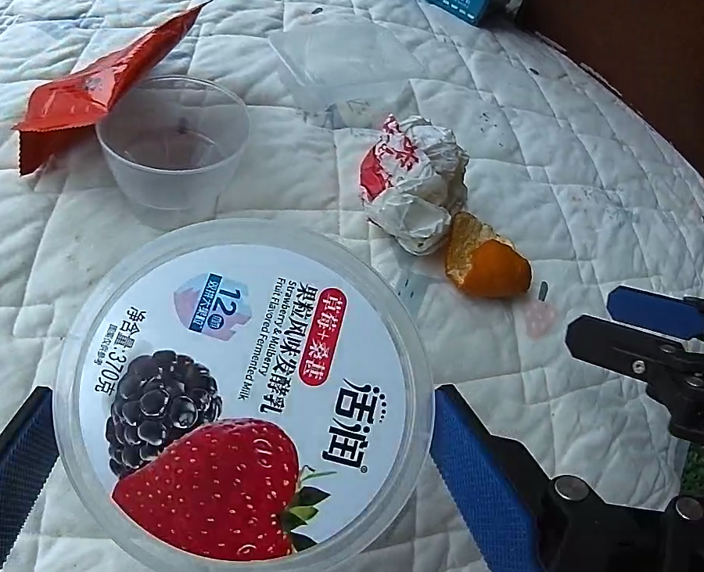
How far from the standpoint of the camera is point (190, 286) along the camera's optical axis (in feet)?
0.354

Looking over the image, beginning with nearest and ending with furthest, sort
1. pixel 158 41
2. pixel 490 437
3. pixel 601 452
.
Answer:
pixel 490 437
pixel 158 41
pixel 601 452

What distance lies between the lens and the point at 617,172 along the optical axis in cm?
35.1

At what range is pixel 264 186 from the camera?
23.5 centimetres

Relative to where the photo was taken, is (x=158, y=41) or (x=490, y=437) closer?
(x=490, y=437)

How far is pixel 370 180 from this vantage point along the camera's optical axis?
224 millimetres

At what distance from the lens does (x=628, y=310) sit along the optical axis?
0.752 ft

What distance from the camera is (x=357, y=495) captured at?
0.100m

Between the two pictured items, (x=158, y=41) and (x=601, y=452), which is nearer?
(x=158, y=41)

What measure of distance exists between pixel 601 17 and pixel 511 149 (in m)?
0.265

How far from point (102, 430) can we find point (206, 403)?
0.024 metres

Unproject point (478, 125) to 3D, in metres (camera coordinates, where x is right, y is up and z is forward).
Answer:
(0.092, 0.108, 0.316)

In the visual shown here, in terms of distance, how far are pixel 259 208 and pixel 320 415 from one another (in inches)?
5.69

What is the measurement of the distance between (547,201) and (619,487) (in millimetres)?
181

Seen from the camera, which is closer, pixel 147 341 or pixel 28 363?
pixel 147 341

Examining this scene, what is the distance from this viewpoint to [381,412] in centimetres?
10.8

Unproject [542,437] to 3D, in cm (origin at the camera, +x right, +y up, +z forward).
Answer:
(9.4, -7.1, 21.1)

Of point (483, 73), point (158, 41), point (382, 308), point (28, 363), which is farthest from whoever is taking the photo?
point (483, 73)

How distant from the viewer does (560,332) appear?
0.245 meters

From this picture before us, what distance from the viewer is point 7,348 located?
15.4cm

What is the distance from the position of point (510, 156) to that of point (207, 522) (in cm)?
29.5

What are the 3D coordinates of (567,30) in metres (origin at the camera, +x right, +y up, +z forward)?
(0.255, 0.268, 0.441)

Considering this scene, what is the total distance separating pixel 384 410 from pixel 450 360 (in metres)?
0.115
